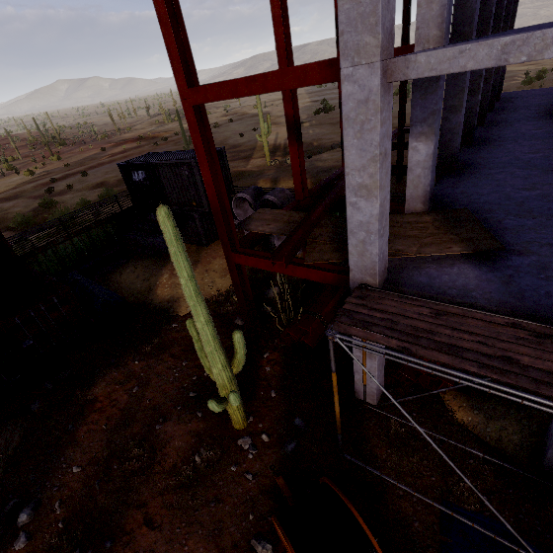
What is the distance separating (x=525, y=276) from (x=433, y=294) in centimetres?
185

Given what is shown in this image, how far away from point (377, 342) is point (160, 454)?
6.65 meters

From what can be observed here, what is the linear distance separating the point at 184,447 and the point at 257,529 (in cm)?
272

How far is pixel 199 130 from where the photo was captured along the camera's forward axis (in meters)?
7.34

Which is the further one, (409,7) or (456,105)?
(409,7)

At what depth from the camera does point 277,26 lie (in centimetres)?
883

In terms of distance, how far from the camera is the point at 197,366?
10.8m

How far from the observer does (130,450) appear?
838 centimetres

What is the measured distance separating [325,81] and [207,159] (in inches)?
141

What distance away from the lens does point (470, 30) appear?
9.57 meters

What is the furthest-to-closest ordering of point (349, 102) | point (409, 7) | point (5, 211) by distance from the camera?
point (5, 211) > point (409, 7) > point (349, 102)

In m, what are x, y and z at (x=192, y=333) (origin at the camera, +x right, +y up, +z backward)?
(-2.03, -1.36, -7.52)

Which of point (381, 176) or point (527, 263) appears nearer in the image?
point (381, 176)

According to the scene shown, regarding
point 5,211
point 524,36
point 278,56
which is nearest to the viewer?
point 524,36

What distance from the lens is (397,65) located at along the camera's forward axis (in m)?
4.62

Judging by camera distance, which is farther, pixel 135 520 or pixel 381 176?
pixel 135 520

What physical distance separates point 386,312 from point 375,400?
3.96 meters

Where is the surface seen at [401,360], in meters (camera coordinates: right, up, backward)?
(1.92, -1.30, -4.90)

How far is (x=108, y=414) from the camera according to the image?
31.9ft

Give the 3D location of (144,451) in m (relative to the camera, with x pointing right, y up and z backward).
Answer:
(-3.45, -4.58, -8.20)

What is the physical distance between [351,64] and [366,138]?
1.06 m

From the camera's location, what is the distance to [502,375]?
4.27 meters

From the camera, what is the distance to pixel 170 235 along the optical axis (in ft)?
18.2
